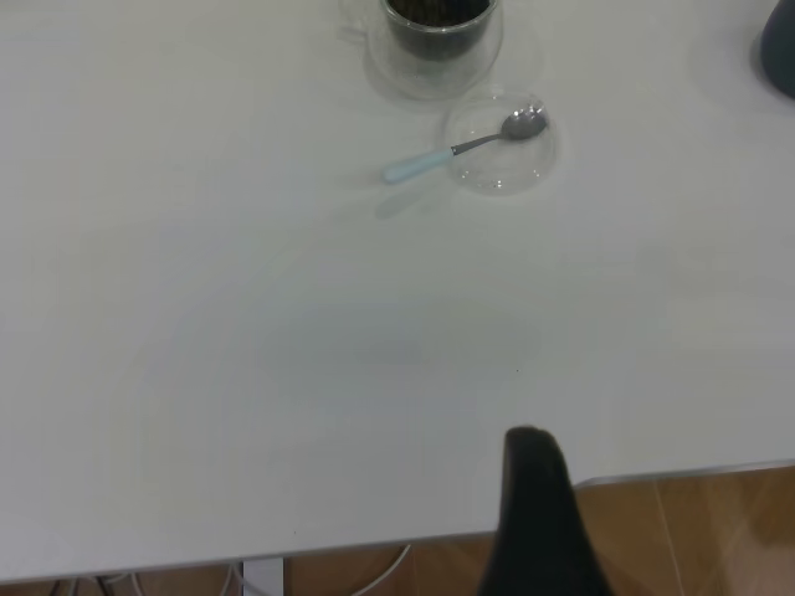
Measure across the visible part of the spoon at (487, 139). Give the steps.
True size ≈ 13.2 cm
Edge pixels: (386, 182), (544, 116)
Size in the image = √((544 − 386)² + (182 − 116)²) = 171 px
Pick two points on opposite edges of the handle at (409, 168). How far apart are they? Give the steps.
True size ≈ 5.5 cm
Edge pixels: (383, 177), (452, 154)
Size in the image = √((452 − 383)² + (177 − 154)²) = 73 px
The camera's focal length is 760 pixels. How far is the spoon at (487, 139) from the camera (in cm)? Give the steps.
Distance from the camera = focal length × true size / size in the image = 760 × 13.2 / 171 = 58.7 cm
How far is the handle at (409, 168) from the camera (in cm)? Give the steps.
Distance from the camera = focal length × true size / size in the image = 760 × 5.5 / 73 = 57.3 cm
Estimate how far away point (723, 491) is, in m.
1.226
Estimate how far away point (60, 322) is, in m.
0.505
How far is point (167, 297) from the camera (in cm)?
51.3
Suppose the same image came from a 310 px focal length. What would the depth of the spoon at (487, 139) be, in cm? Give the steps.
Distance from the camera = focal length × true size / size in the image = 310 × 13.2 / 171 = 23.9 cm
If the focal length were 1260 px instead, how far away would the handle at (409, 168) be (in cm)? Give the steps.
Distance from the camera = focal length × true size / size in the image = 1260 × 5.5 / 73 = 94.9 cm
